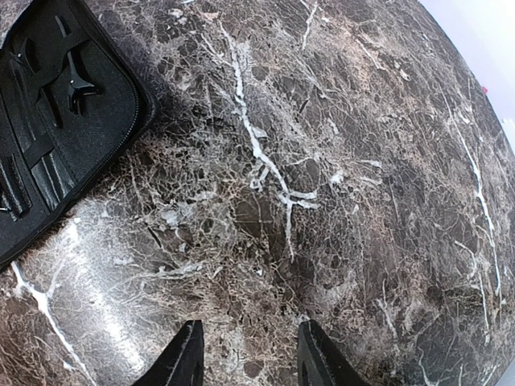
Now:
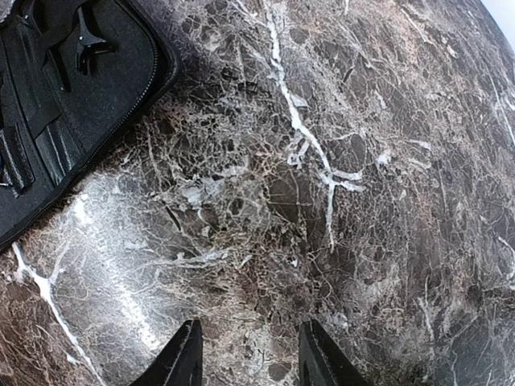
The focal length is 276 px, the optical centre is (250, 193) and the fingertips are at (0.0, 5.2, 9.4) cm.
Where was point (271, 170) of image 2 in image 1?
[236, 193]
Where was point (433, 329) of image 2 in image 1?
[395, 327]
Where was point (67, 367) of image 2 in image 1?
[64, 374]
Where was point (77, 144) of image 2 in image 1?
[70, 174]
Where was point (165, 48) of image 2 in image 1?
[144, 93]
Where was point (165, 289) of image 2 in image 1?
[149, 299]
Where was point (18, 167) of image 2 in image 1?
[17, 194]
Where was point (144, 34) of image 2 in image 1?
[126, 80]
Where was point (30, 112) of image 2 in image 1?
[26, 144]
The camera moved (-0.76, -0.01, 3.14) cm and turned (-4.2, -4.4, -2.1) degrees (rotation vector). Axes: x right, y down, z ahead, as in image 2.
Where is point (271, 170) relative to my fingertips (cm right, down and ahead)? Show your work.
In image 1: (236, 193)
Lens distortion: small
Corrected for the turn = (236, 193) rotated by (4.2, 4.4, 2.1) degrees = (258, 173)
Shift in x = 258 - 271 = -13 px
Pixels from centre = 258 - 250 = 8 px
Depth = (focal length * move right - pixels from centre * move ahead) / shift = (276 * (-0.76) - 8 * 3.14) / (-13) = (-209.76 - 25.12) / (-13) = -234.88 / (-13) = 18.1 cm
Right of the camera = (x - centre x) * depth / focal length = (271 - 250) * 18.1 / 276 = 1.4 cm
Down from the camera = (y - centre y) * depth / focal length = (170 - 193) * 18.1 / 276 = -1.5 cm
Offset = (right, down, depth) - fingertips = (1.4, -1.5, 18.1) - (0.0, 5.2, 9.4) = (1.4, -6.7, 8.7) cm
Between the fingers? no
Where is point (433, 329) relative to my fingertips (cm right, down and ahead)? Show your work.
In image 1: (395, 327)
Lens distortion: too large to triangulate
Depth ~ 17.6 cm
Right of the camera ~ 15.3 cm
Down from the camera ~ 11.3 cm
Offset = (right, down, depth) - fingertips = (15.3, 11.3, 17.6) - (0.0, 5.2, 9.4) = (15.3, 6.1, 8.2) cm
Between the fingers? no
